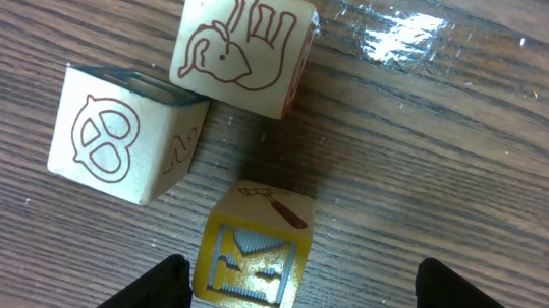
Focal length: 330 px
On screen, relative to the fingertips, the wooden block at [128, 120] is higher.
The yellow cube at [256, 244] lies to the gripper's left.
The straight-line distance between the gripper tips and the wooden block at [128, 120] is 6.5 centimeters.
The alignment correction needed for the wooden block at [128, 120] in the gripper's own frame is 4.8 centimeters left and 4.3 centimeters up.
